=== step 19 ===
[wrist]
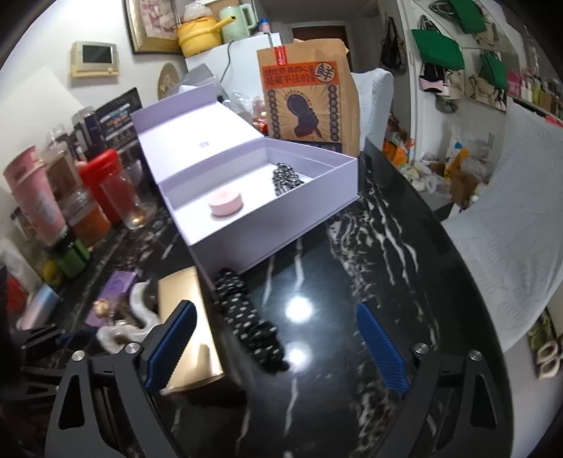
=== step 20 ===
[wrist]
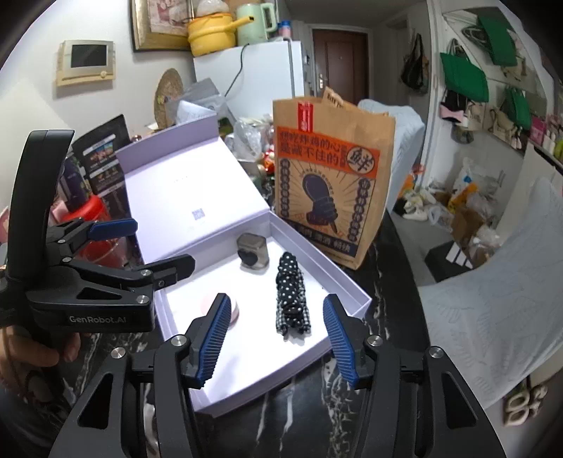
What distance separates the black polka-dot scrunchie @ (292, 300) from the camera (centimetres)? 24.3 cm.
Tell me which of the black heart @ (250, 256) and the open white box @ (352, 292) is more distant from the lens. The black heart.
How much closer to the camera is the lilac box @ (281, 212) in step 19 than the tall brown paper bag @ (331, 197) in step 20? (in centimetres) 6.7 cm.
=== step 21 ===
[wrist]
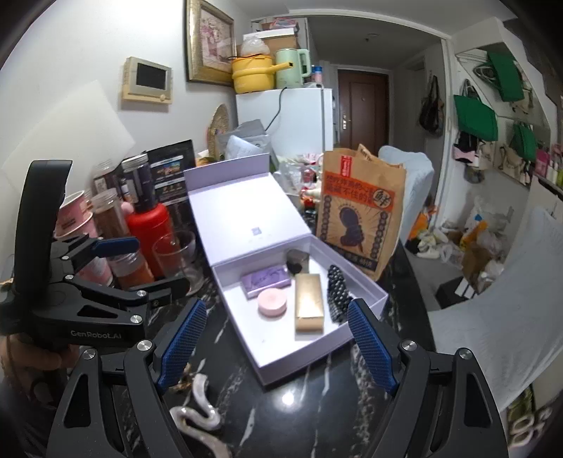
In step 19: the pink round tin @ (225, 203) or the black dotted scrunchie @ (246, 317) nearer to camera The black dotted scrunchie.
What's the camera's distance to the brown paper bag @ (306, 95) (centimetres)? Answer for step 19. 29.8 cm.
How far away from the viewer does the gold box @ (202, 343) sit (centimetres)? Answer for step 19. 11.8 cm.
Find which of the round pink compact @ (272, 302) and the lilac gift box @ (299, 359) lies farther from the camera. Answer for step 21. The round pink compact.
